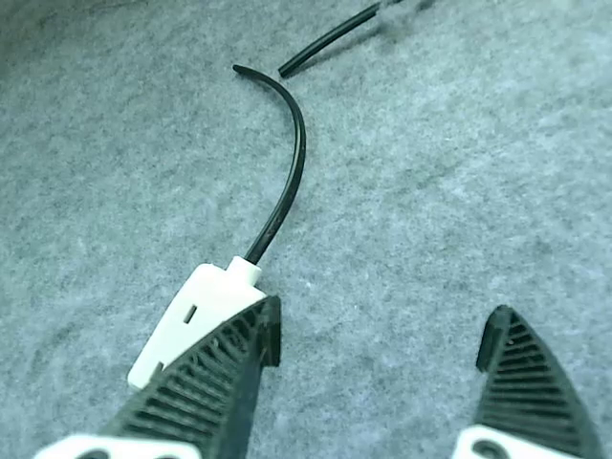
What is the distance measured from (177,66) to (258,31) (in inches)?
1.90

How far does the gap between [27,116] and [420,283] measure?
254 mm

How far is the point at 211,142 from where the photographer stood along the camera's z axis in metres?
0.20

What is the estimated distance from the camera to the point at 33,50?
284 mm

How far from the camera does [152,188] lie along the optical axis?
20.6 cm

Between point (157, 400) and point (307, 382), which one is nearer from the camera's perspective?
point (157, 400)

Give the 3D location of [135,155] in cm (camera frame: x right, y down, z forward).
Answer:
(-9.2, -3.8, 21.8)

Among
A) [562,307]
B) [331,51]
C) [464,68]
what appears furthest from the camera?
[331,51]

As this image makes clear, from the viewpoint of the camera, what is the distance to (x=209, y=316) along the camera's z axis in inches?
5.75

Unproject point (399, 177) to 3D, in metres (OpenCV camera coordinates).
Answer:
(0.032, -0.021, 0.167)

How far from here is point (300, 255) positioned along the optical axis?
0.17 meters

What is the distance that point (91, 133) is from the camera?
0.774ft

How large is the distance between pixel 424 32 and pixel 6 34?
0.29m

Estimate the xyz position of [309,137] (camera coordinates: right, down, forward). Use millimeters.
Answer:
(-4, -41, 188)

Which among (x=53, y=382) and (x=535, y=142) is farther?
(x=53, y=382)

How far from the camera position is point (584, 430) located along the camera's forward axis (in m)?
0.08

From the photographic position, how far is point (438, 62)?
18.3cm

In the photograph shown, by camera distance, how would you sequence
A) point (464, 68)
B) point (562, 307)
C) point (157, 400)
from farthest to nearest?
point (464, 68) → point (562, 307) → point (157, 400)

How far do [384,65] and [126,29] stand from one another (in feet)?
0.55

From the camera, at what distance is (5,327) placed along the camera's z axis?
0.662 feet

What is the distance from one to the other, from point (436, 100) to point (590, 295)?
91mm

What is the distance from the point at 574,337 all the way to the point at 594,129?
0.241ft

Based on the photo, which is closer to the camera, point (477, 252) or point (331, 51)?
point (477, 252)
